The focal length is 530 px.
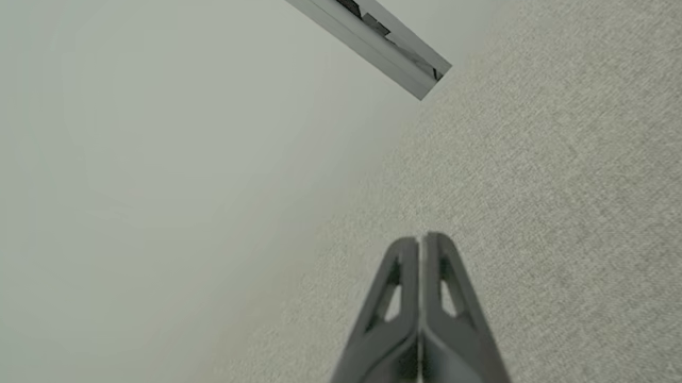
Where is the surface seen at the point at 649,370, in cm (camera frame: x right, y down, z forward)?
(9.1, 5.3, 14.4)

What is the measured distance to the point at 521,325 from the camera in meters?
0.19

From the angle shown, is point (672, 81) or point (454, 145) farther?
point (454, 145)

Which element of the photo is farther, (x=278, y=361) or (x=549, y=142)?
(x=278, y=361)

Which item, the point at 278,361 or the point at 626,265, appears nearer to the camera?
the point at 626,265

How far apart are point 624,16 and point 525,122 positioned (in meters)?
0.07

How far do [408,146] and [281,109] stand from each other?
1.151 feet

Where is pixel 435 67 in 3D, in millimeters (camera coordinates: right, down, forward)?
(128, -170, 712)

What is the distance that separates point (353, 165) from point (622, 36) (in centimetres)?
54.5

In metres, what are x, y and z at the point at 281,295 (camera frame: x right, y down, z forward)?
(-0.050, 0.087, 0.452)

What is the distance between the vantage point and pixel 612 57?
0.768ft

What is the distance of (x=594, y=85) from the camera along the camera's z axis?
0.23 m

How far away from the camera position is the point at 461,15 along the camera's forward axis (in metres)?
0.67

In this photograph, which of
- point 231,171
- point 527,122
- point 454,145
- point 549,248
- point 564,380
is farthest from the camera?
point 231,171

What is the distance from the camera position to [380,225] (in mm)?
358

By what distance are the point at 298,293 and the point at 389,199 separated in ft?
0.36

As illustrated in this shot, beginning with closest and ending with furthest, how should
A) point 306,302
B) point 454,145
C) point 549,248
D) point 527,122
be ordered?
point 549,248 < point 527,122 < point 454,145 < point 306,302

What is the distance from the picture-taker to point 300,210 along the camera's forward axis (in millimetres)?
808

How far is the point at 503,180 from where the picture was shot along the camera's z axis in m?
0.26

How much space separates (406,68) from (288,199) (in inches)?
10.19

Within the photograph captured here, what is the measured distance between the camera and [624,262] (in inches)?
6.67

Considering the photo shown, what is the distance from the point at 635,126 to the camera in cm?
19.7

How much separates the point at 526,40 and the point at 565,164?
0.13 m
